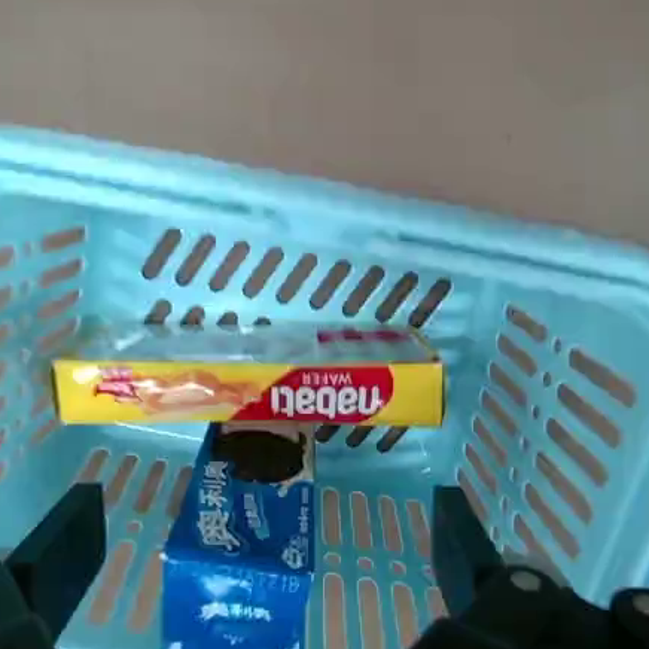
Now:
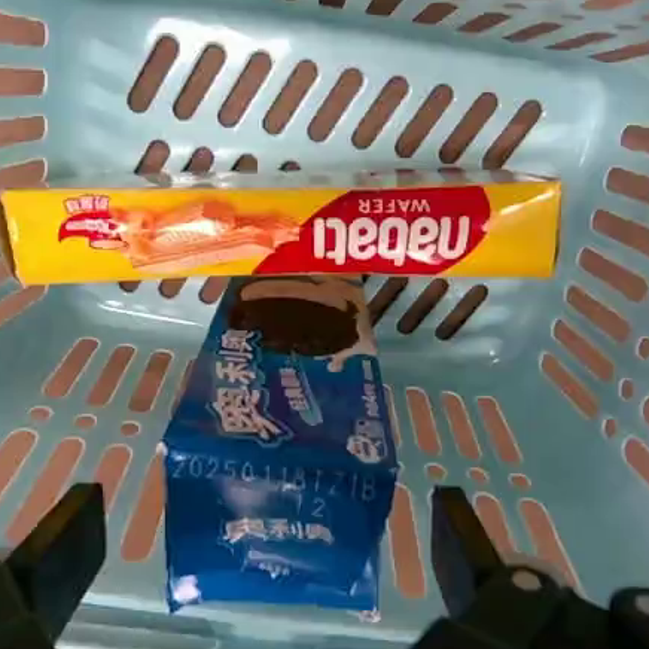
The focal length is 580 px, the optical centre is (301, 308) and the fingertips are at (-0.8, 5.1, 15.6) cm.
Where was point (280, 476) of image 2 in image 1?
[237, 576]
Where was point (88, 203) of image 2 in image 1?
[115, 370]
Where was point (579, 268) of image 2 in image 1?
[481, 404]
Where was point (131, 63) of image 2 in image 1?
[146, 246]
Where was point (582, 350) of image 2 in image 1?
[481, 470]
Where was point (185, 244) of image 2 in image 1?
[182, 402]
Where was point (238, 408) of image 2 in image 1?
[214, 526]
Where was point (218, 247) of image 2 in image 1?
[204, 404]
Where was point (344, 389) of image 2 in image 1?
[287, 510]
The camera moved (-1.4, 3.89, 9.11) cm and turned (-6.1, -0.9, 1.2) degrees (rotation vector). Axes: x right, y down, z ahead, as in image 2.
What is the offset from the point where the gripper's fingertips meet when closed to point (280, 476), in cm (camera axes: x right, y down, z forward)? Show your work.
Same point in image 1: (237, 576)
Lens distortion: small, but there's too little parallax to triangulate reliably
Estimated depth ≈ 14.2 cm
Right of the camera = (x − centre x) × depth ÷ focal length = (280 − 301) × 14.2 ÷ 580 = -0.5 cm
Down from the camera = (y − centre y) × depth ÷ focal length = (476 − 308) × 14.2 ÷ 580 = 4.1 cm
From the fingertips = (right, down, depth) − fingertips = (-0.5, 4.1, 14.2) − (-0.8, 5.1, 15.6) = (0.3, -1.0, -1.4) cm
If I closed now, would that point be between the fingertips? maybe
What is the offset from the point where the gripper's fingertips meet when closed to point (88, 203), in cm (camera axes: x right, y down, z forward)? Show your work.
Same point in image 1: (115, 370)
Lens distortion: small
Without the rotation = (115, 370) rotated by (6.1, 0.9, -1.2) degrees = (127, 312)
Disparity in y = 312 − 203 = 109 px
Pixels from centre = 312 − 308 = 4 px
Depth = (focal length × move down − pixels from centre × move ahead) ÷ disparity = (580 × 3.89 − 4 × 9.11) ÷ 109 = (2256.2 − 36.44) ÷ 109 = 2219.76 ÷ 109 = 20.4 cm
Right of the camera = (x − centre x) × depth ÷ focal length = (88 − 301) × 20.4 ÷ 580 = -7.5 cm
Down from the camera = (y − centre y) × depth ÷ focal length = (203 − 308) × 20.4 ÷ 580 = -3.7 cm
From the fingertips = (right, down, depth) − fingertips = (-7.5, -3.7, 20.4) − (-0.8, 5.1, 15.6) = (-6.7, -8.8, 4.8) cm
If I closed now, would that point be between the fingertips? no
